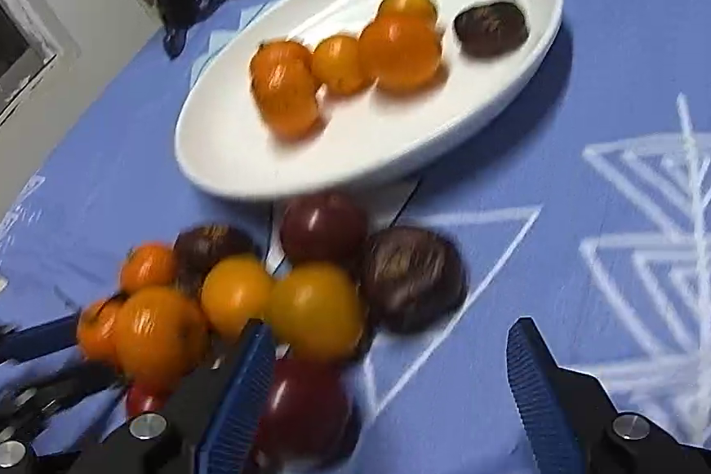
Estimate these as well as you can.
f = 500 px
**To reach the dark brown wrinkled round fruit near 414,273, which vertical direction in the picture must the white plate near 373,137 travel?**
down

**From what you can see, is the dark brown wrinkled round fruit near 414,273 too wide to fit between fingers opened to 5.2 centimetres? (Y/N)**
N

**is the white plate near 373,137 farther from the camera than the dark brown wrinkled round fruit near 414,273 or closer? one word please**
farther

